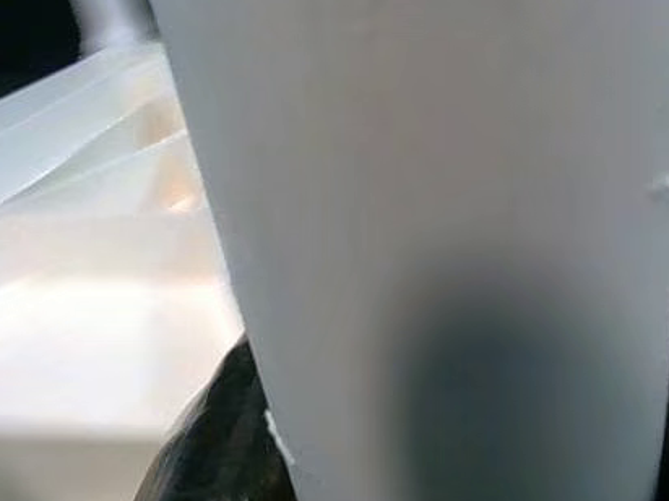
[INFO] depth reading for the spot at (262, 467): 5.9 centimetres.
[INFO] depth reading for the spot at (179, 436): 6.5 centimetres.
[INFO] dist the spot at (379, 409) to the spot at (296, 496): 1.4 centimetres.
[INFO] real distance the spot at (250, 435) to the spot at (262, 467): 0.3 centimetres.
[INFO] the spot at (663, 363) depth (from camera): 5.5 centimetres.
[INFO] the spot at (642, 218) depth value: 5.1 centimetres.
[INFO] measured depth of the spot at (296, 496): 6.1 centimetres.
[INFO] the spot at (379, 409) distance from lens: 5.4 centimetres.
